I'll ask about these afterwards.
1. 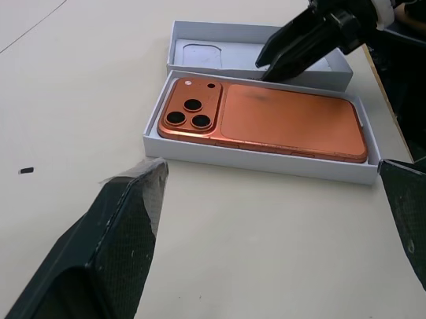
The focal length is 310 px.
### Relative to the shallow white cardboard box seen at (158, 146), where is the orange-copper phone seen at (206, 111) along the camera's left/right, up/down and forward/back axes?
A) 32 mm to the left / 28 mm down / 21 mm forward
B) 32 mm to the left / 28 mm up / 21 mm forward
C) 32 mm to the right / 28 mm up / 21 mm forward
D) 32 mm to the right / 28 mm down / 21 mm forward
C

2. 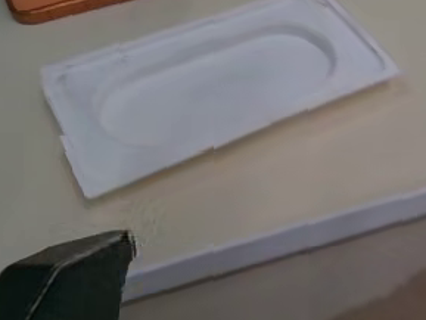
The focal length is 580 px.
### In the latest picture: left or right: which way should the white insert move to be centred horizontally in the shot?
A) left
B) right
B

